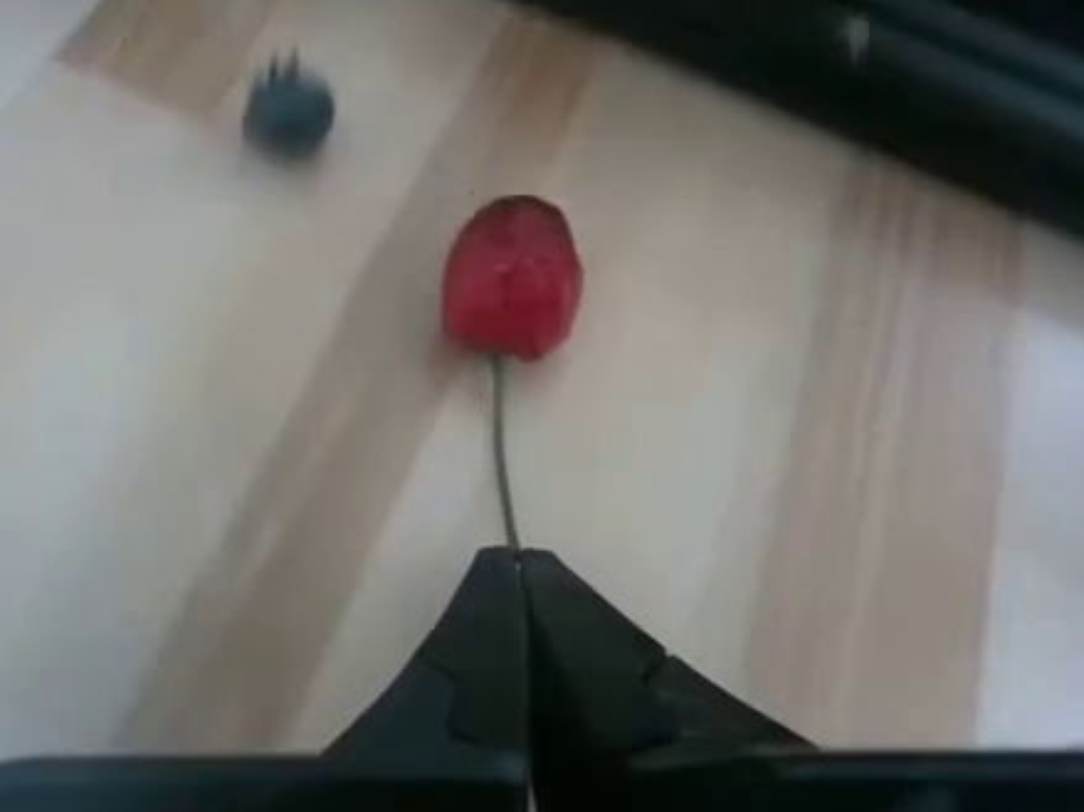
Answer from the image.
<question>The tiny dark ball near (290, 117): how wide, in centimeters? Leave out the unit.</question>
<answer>1.4</answer>
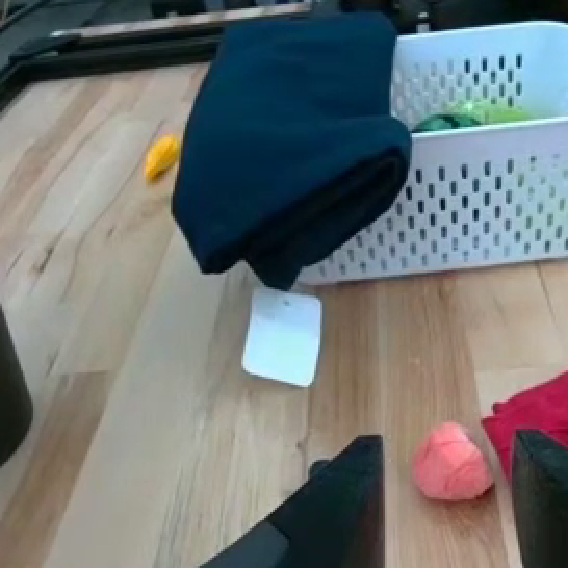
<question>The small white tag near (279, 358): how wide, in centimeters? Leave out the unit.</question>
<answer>3.4</answer>
